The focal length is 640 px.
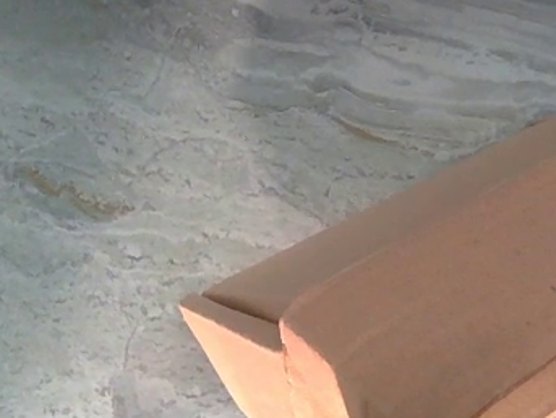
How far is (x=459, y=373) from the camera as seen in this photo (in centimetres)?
8.4

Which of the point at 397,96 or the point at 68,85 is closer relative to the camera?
the point at 68,85

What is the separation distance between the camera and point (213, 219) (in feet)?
0.722

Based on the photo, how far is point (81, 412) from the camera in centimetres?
21.5

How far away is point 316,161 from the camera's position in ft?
0.741

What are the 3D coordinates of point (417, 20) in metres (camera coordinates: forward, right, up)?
(0.231, 0.051, 0.069)

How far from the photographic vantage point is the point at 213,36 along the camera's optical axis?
0.713ft

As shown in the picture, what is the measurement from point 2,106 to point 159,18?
5.5 centimetres

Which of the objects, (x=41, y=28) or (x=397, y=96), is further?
(x=397, y=96)

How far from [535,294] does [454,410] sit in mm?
24

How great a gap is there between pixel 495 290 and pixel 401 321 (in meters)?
0.015

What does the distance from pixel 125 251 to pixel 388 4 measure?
0.125 metres

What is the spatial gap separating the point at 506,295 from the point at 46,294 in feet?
0.526

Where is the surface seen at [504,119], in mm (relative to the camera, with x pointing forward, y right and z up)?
(239, 88, 35)

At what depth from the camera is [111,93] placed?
0.212m

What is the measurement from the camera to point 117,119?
21.3 centimetres

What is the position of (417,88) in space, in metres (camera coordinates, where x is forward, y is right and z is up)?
(0.232, 0.051, 0.045)

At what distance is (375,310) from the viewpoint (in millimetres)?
98

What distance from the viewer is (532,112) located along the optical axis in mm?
241

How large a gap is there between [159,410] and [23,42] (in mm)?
124
